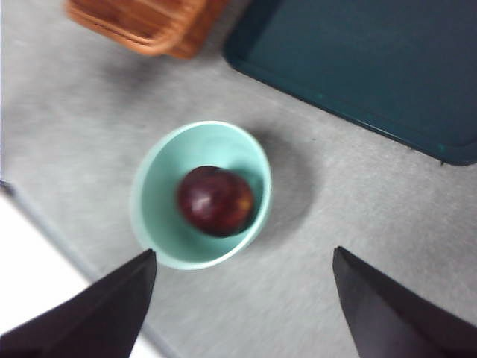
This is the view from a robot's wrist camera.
Q: What's the minimum gripper opening that fits around the plum?
A: Approximately 66 mm.
Q: what depth is the plum at
A: 259 mm, roughly.
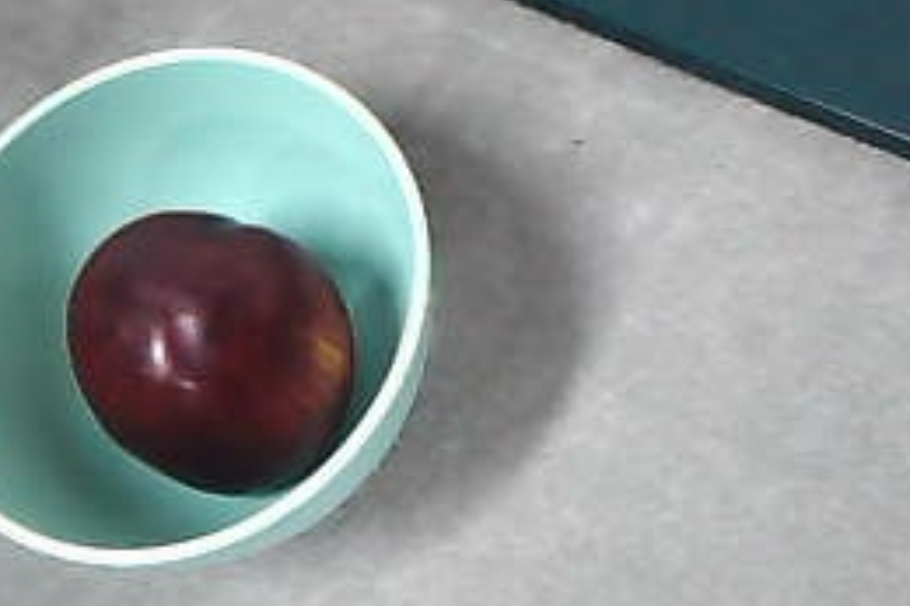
Q: what depth is the bowl at
A: 367 mm, roughly.
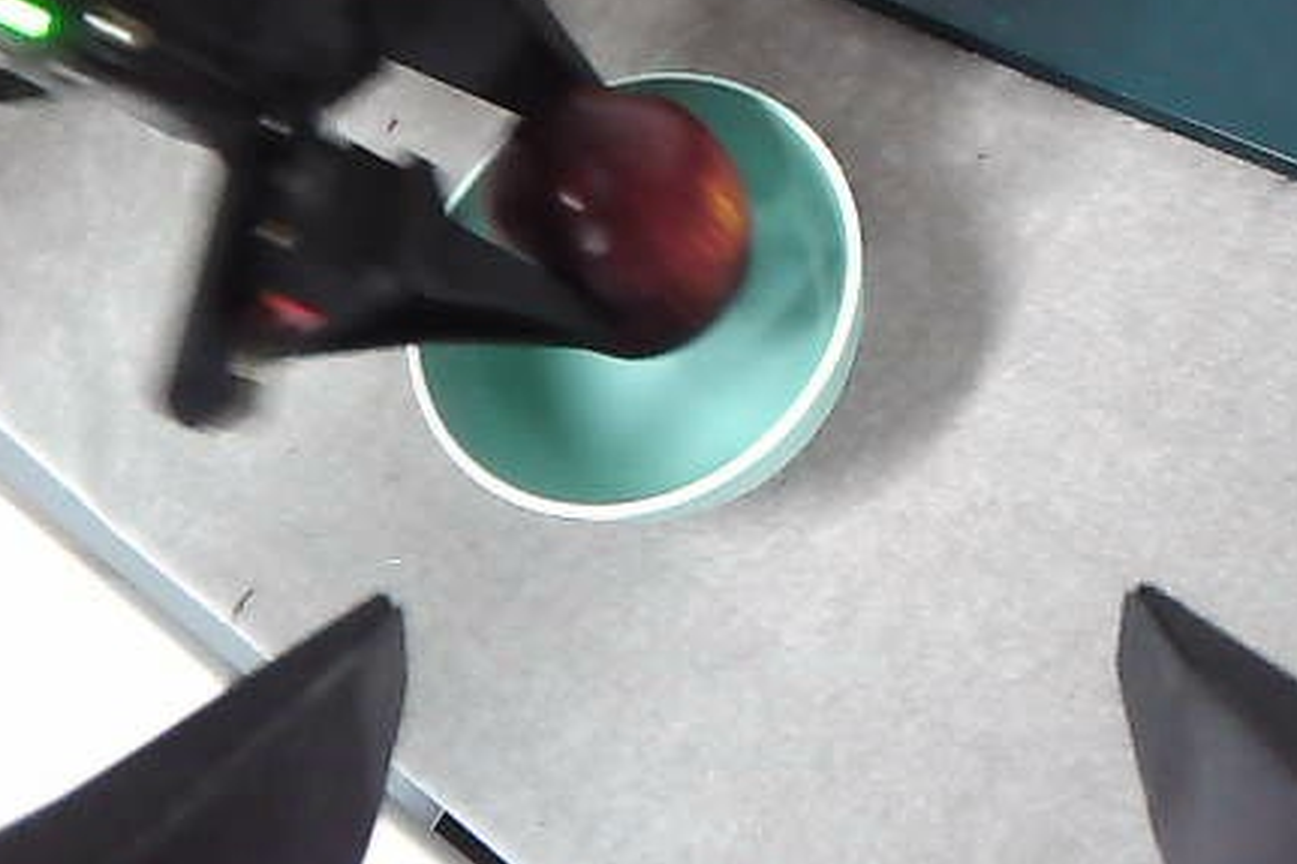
Q: what depth is the plum at
A: 285 mm, roughly.
